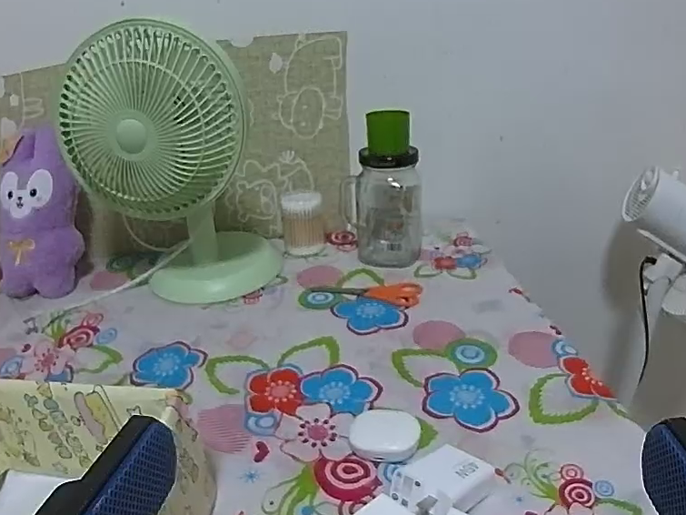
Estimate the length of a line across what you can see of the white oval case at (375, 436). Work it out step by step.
True span: about 5.4 cm
Edges: (348, 436), (420, 436)
Span in the image = 420 - 348 = 72 px
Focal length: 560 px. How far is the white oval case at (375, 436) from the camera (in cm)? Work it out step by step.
Depth = focal length * true span / span in the image = 560 * 5.4 / 72 = 42.0 cm
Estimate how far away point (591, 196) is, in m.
0.895
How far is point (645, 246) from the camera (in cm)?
96.7
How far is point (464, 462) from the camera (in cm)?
36.3
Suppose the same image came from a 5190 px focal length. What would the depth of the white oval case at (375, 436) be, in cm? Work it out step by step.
Depth = focal length * true span / span in the image = 5190 * 5.4 / 72 = 389.3 cm
